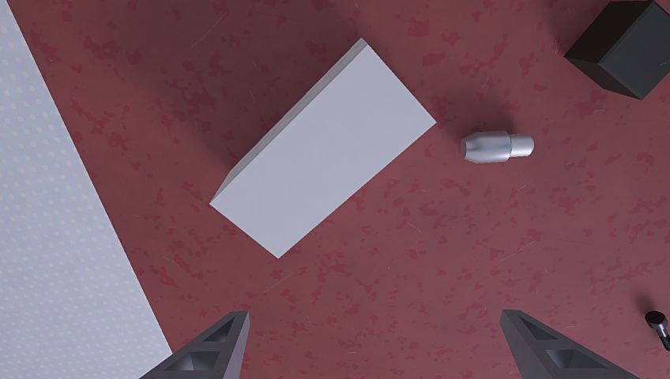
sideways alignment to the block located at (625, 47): right: 12 cm
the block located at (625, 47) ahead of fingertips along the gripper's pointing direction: 10 cm
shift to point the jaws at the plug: right: 7 cm / up: 1 cm
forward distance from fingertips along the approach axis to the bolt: 12 cm
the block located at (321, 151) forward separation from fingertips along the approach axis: 9 cm
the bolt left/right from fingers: right: 21 cm
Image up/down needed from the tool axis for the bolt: down
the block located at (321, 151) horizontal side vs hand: left
